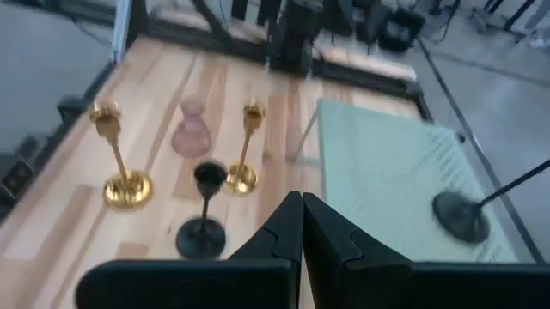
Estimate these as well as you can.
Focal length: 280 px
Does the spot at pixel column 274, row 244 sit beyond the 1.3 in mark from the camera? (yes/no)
yes
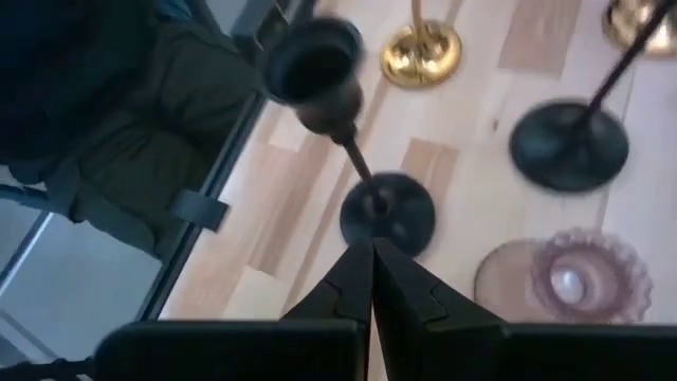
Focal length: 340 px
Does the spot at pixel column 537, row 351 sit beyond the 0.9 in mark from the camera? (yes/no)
yes
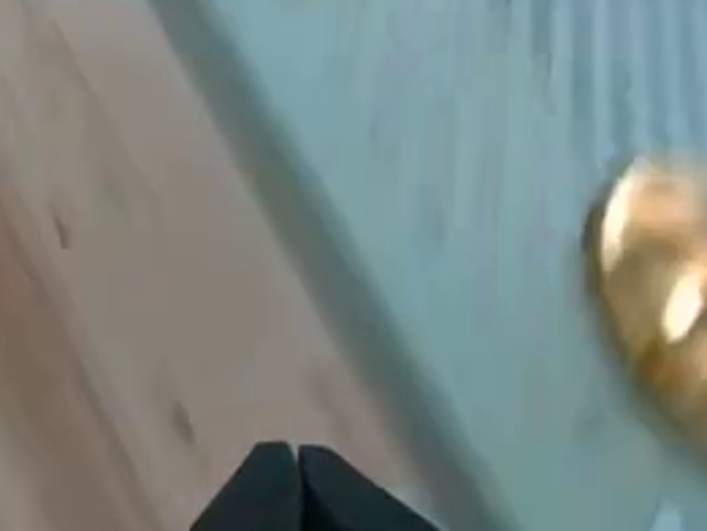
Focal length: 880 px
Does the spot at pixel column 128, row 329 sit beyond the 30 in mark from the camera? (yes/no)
no
